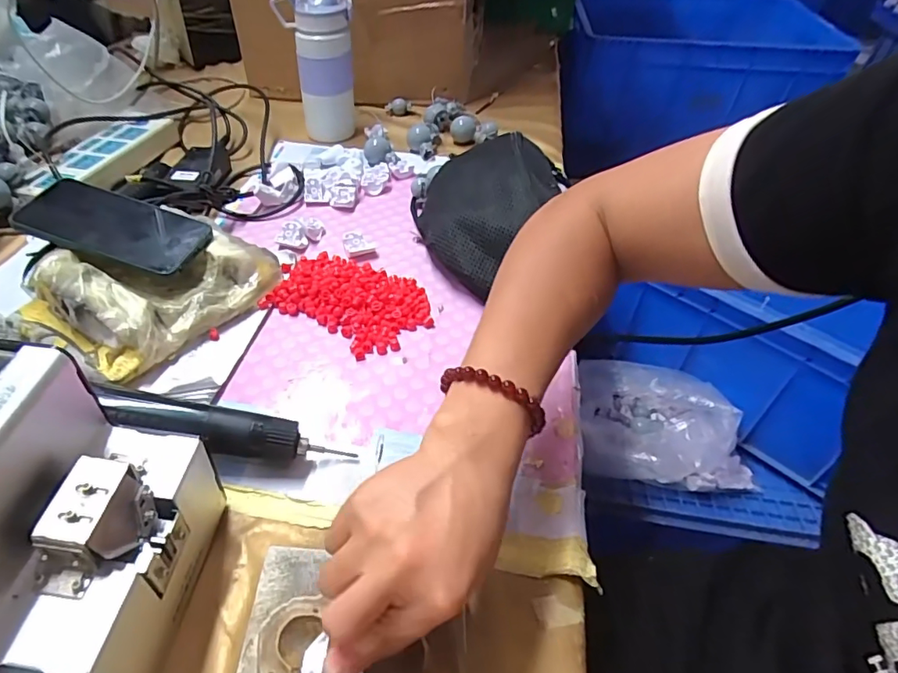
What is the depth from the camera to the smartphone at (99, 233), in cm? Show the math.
Edge pixels: (29, 201), (199, 252)
True size parallel to the image plane: about 16.5 cm
Size in the image = sqrt((199 - 29)^2 + (252 - 201)^2) = 177 px
Focal length: about 520 px
Depth = focal length * true size / size in the image = 520 * 16.5 / 177 = 48.5 cm
